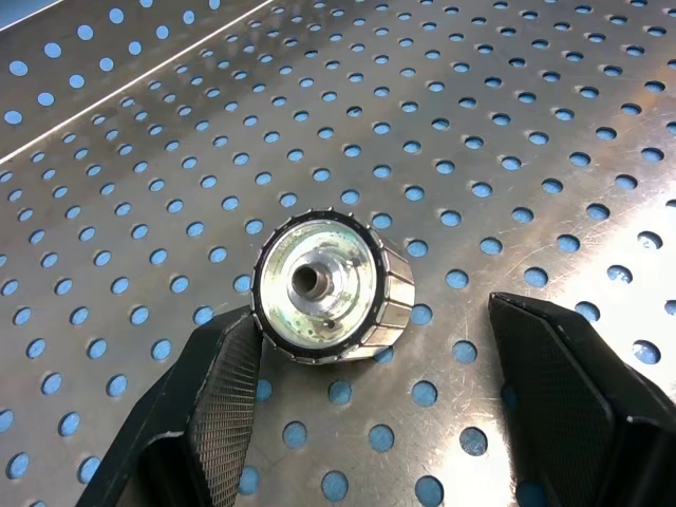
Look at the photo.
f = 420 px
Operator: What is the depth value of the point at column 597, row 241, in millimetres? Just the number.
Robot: 120
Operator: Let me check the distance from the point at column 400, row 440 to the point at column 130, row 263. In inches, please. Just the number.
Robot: 4
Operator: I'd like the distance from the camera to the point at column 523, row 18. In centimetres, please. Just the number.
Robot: 18
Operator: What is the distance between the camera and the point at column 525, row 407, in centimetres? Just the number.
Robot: 9
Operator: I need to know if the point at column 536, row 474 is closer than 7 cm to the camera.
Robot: no
